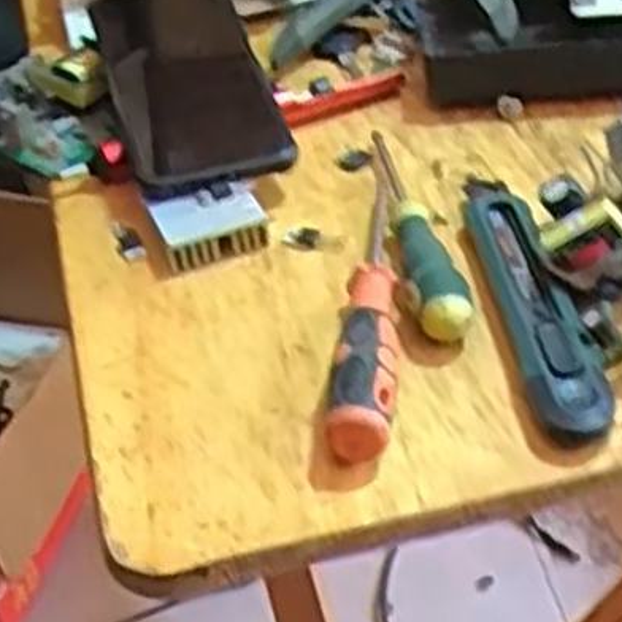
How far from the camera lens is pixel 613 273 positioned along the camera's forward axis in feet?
1.635

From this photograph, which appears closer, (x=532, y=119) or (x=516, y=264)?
(x=516, y=264)

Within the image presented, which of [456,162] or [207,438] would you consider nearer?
[207,438]

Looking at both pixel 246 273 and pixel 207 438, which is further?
pixel 246 273

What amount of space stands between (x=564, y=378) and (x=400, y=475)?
73 mm

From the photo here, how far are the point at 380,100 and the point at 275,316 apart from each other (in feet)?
0.567

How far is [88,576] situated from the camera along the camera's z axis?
1.050m

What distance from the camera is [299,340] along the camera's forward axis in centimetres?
52.0

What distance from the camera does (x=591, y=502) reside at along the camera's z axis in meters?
1.086

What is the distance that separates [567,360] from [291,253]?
5.62 inches

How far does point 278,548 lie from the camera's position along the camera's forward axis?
1.436 ft

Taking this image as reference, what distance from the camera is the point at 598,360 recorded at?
48.6 cm

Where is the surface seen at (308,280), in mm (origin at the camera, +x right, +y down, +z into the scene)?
(-1, -14, 550)

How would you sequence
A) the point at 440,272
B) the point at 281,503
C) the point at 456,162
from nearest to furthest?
the point at 281,503 → the point at 440,272 → the point at 456,162

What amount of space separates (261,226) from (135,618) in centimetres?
59.1

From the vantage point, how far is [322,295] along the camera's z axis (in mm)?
538

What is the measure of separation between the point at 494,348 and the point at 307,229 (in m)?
0.111

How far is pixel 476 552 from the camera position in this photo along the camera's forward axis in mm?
1070

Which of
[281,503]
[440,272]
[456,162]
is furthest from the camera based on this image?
[456,162]

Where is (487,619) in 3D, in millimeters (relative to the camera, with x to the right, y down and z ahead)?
(149, 259, 1054)

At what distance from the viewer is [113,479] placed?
1.529ft

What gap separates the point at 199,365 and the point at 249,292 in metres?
0.052

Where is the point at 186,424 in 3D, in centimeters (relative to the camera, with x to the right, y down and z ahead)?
(-4.9, 4.4, 48.3)
